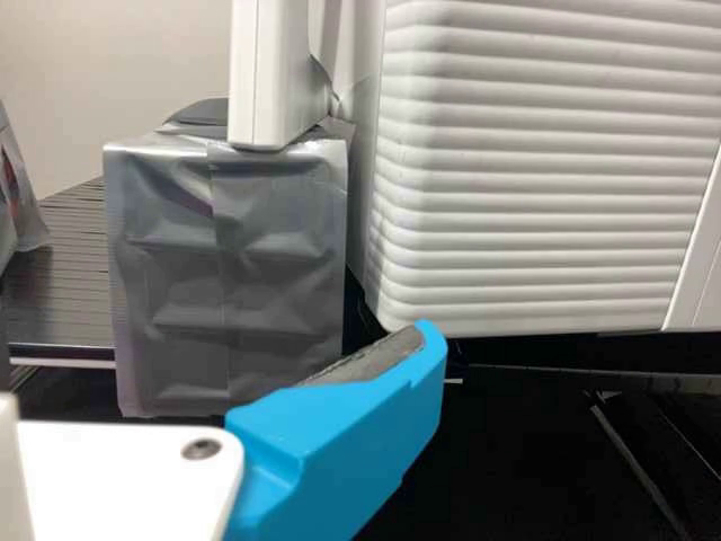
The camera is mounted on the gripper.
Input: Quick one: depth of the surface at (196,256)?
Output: 7.9 inches
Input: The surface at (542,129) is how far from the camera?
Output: 6.8 inches
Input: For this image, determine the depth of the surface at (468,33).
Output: 6.3 inches
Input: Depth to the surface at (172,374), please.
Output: 8.8 inches
